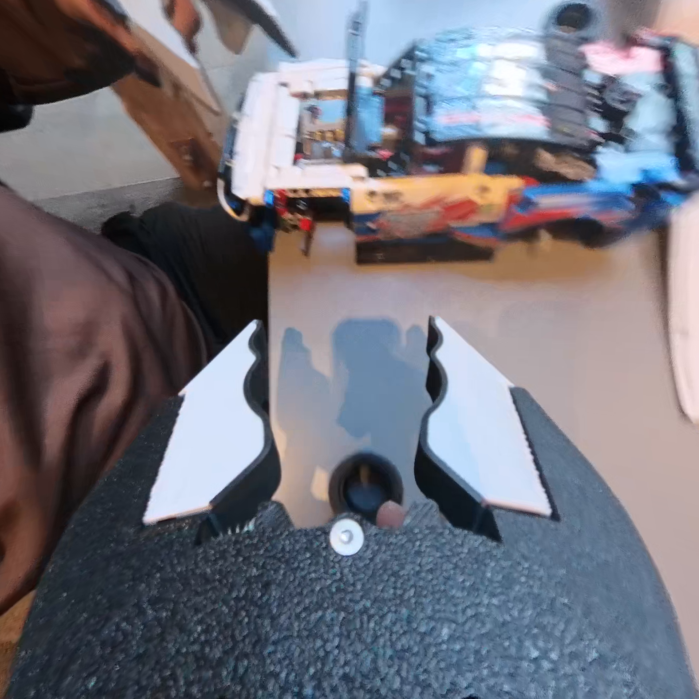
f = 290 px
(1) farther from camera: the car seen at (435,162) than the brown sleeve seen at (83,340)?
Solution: no
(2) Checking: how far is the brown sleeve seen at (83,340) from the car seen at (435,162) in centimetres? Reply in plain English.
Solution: Straight line: 27 centimeters.
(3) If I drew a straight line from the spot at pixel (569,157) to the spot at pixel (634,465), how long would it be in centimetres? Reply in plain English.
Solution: My estimate is 18 centimeters.
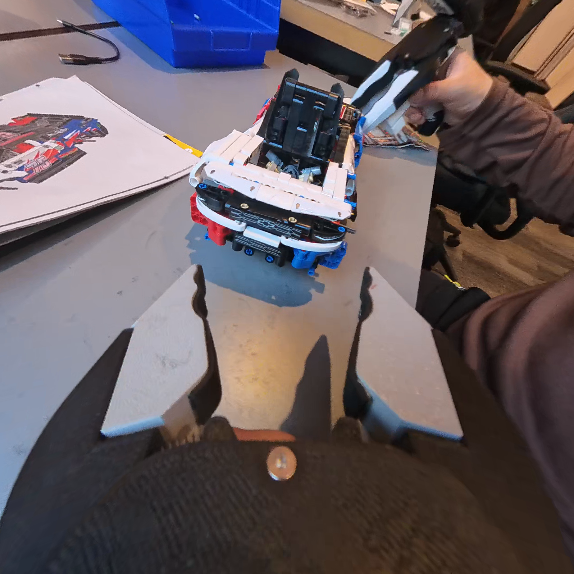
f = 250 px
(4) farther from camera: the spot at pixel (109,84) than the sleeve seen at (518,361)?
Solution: yes
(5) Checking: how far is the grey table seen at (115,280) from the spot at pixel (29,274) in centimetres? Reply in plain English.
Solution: Straight line: 5 centimeters.
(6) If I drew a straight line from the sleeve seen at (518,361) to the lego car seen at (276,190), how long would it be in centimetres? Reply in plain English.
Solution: My estimate is 26 centimeters.
